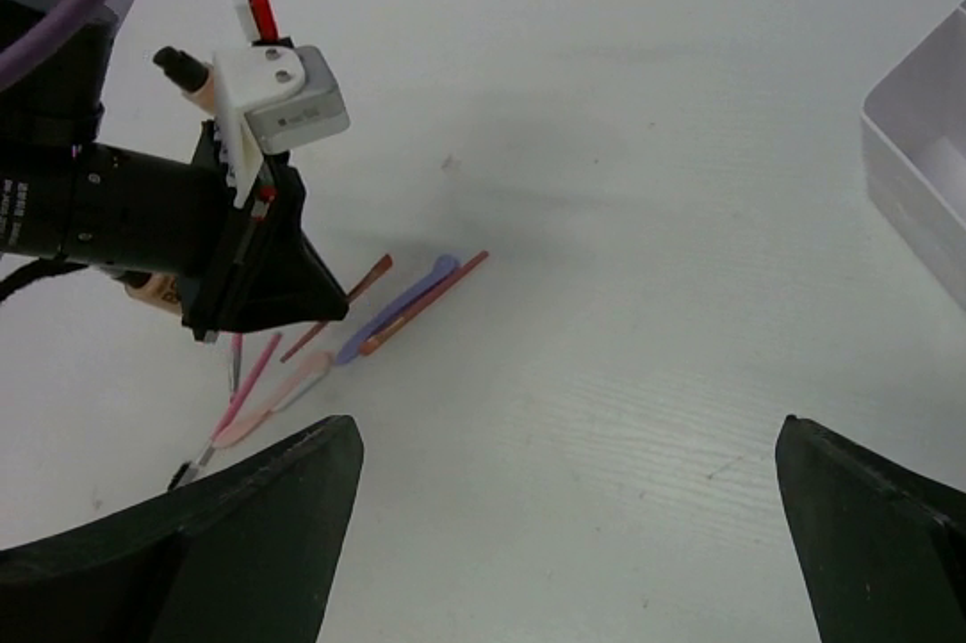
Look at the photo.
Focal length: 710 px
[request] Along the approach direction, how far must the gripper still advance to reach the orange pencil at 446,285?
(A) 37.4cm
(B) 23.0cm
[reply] (B) 23.0cm
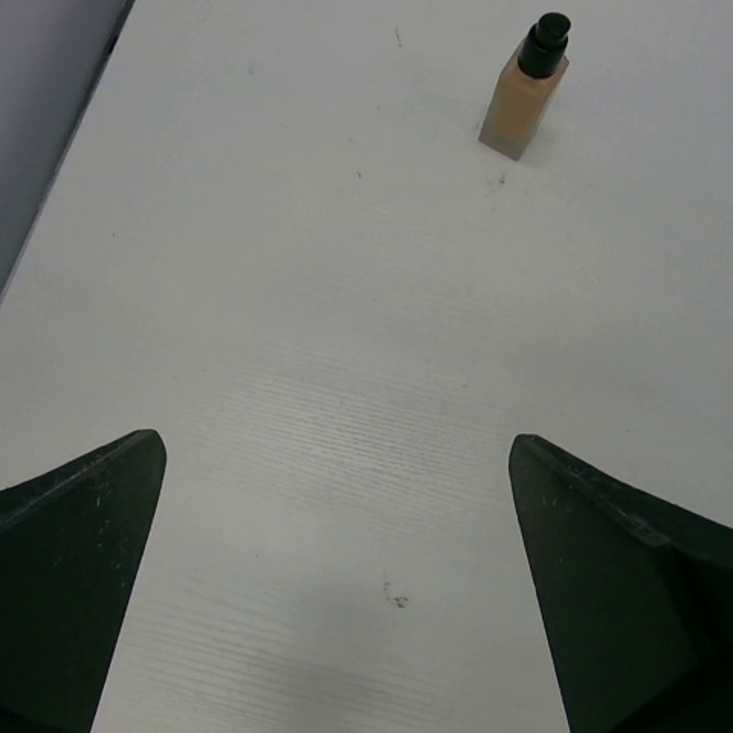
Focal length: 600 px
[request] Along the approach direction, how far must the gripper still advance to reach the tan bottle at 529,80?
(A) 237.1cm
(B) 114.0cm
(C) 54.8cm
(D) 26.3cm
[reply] (D) 26.3cm
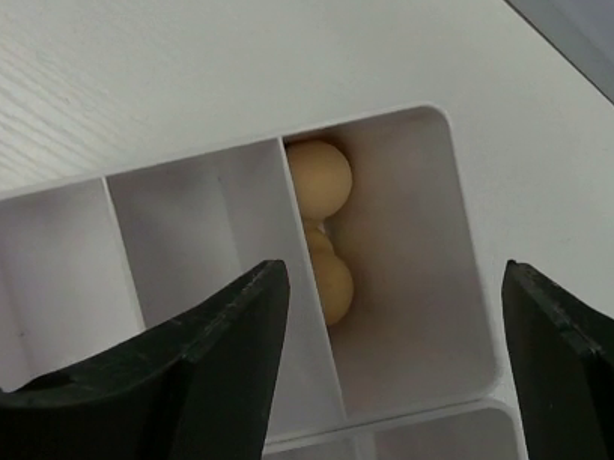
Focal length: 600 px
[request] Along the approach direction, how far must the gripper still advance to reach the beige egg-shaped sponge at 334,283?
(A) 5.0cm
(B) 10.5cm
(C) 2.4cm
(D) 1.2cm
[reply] (A) 5.0cm
